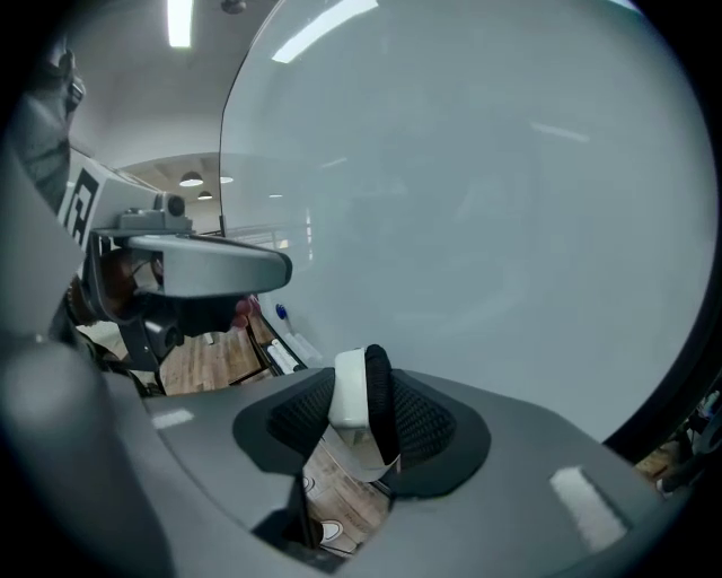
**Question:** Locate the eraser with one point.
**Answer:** column 352, row 395

